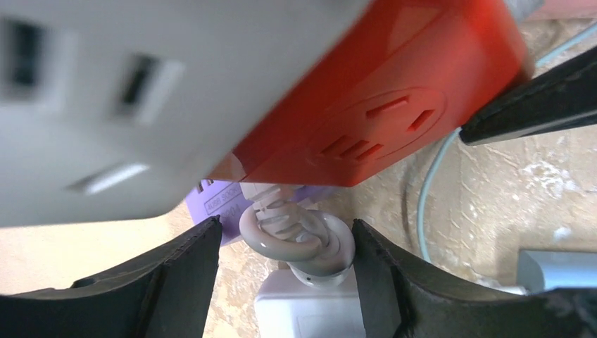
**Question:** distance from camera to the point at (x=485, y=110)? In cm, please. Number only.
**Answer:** 6.9

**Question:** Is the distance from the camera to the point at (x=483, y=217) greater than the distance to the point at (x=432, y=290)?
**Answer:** yes

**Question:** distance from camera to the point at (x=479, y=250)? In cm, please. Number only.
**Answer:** 16.5

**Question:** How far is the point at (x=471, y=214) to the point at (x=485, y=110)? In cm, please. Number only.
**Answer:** 11.2

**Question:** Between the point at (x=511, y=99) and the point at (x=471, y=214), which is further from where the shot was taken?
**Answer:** point at (x=471, y=214)

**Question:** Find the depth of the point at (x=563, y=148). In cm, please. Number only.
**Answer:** 14.6

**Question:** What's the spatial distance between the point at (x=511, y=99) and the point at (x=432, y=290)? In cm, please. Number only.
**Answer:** 4.3

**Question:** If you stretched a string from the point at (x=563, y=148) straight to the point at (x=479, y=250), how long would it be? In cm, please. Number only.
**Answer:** 6.5

